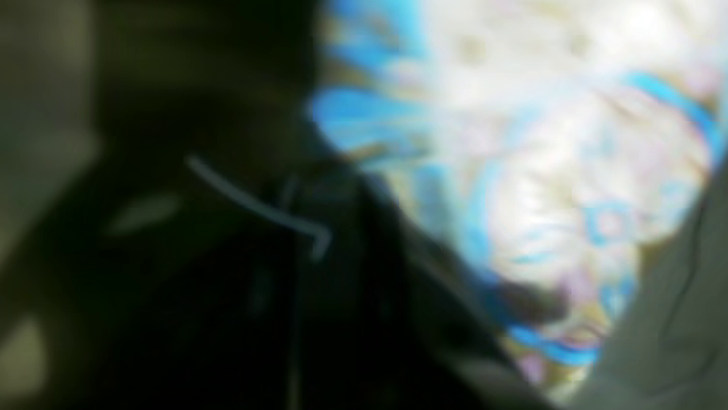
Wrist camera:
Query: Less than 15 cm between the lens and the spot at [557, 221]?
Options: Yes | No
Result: No
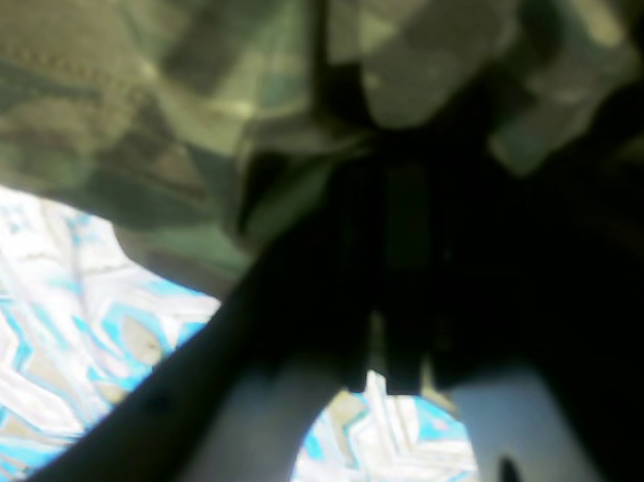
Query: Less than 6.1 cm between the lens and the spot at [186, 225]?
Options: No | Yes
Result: No
